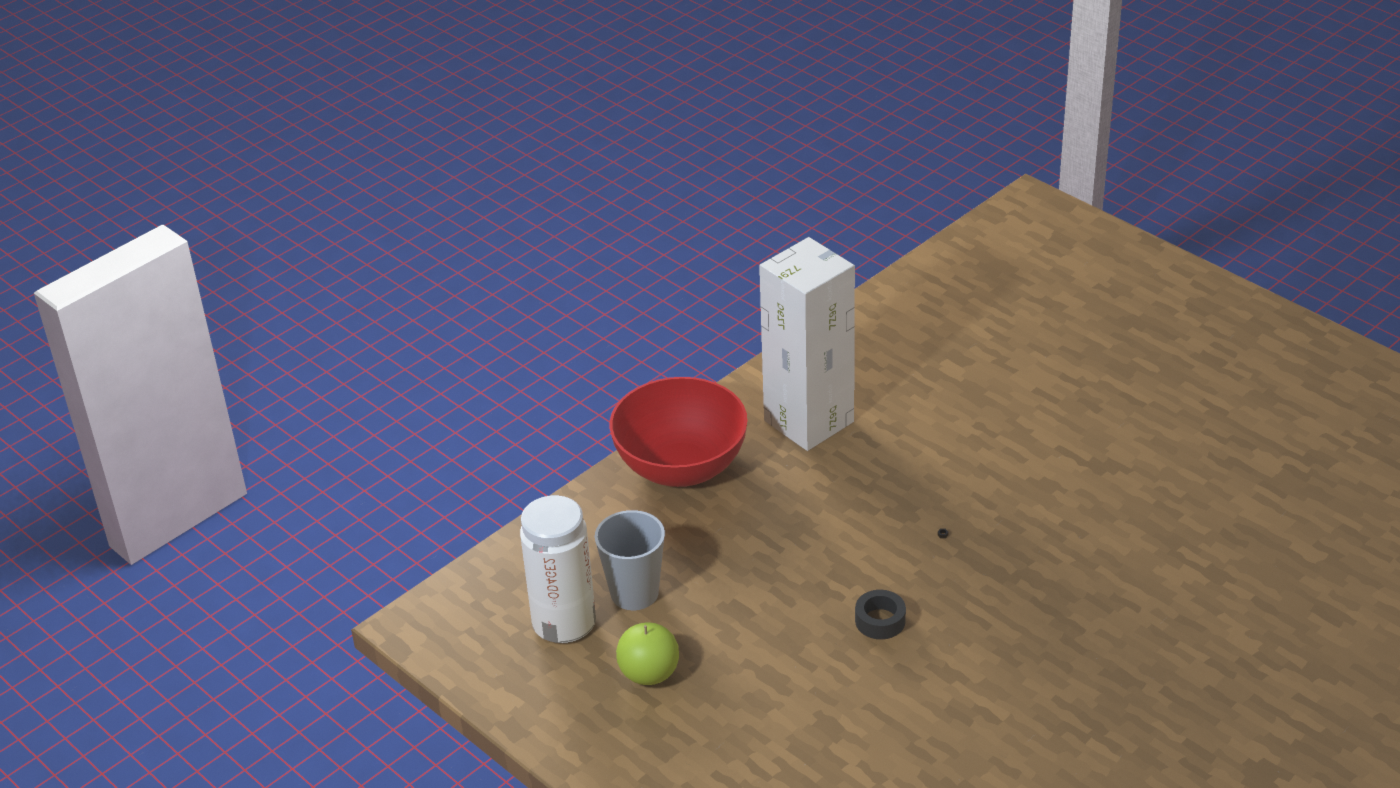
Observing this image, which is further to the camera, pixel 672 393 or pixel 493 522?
pixel 493 522

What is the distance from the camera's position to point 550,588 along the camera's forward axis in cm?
208.9

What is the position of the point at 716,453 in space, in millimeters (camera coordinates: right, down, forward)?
(18, 63, 2337)

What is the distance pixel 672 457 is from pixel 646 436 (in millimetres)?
38

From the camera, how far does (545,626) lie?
2.127 meters

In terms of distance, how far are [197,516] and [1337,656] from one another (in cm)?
212.7

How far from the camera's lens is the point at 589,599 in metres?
2.124

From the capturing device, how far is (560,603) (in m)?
2.102

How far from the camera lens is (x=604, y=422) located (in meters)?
3.823

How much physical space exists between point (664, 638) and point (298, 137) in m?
2.711

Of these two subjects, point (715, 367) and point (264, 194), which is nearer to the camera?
point (715, 367)

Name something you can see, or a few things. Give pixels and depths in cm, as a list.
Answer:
- cup (631, 557): 211.5 cm
- box (808, 342): 224.9 cm

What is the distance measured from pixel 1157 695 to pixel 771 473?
0.480 m

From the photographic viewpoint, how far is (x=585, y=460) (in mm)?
3750

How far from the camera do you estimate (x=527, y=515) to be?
81.52 inches

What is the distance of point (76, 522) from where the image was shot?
368.4 centimetres

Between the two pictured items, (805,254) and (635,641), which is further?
(805,254)

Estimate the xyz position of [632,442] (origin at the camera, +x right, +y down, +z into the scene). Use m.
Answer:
(-0.072, 0.051, 2.337)
